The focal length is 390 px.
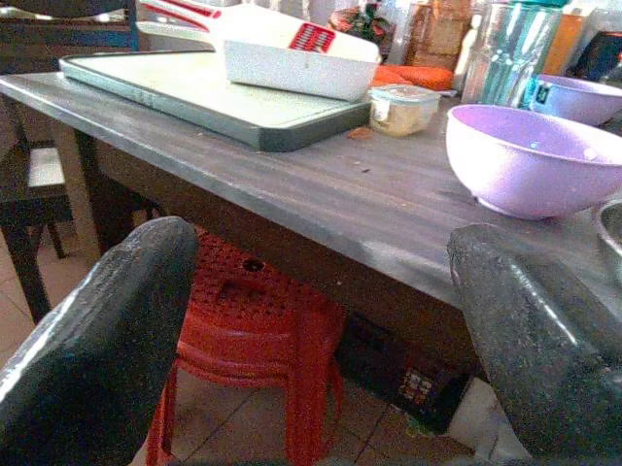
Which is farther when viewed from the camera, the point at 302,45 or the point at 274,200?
the point at 302,45

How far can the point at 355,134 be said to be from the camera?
0.44m

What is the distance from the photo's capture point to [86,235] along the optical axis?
59.7cm

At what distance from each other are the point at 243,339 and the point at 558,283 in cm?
50.5

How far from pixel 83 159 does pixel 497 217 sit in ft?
1.62

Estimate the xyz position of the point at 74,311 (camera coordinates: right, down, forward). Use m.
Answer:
(-0.037, 0.013, 0.061)

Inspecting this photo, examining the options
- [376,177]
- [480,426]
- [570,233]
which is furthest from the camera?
[480,426]

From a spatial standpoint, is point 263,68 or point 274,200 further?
point 263,68

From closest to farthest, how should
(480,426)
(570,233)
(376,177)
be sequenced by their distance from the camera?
1. (570,233)
2. (376,177)
3. (480,426)

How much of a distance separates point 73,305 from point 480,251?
7.6 cm

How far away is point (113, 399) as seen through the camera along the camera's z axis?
0.06 metres

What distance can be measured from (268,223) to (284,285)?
0.28 metres

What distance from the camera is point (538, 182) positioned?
260 mm

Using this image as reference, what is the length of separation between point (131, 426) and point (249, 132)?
1.055ft

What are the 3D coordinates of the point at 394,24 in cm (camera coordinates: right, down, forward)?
(16.0, -39.5, 76.7)

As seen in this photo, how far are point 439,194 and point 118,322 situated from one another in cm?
29.6

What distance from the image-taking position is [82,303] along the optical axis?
62 mm

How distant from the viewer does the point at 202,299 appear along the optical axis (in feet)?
1.85

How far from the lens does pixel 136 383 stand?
0.07 meters

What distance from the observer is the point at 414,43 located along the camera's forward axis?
29.65 inches

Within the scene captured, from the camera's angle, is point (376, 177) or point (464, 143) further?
point (376, 177)

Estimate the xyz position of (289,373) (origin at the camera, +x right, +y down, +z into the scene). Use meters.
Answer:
(-0.033, 0.211, 0.573)

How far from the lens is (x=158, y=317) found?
2.91 inches
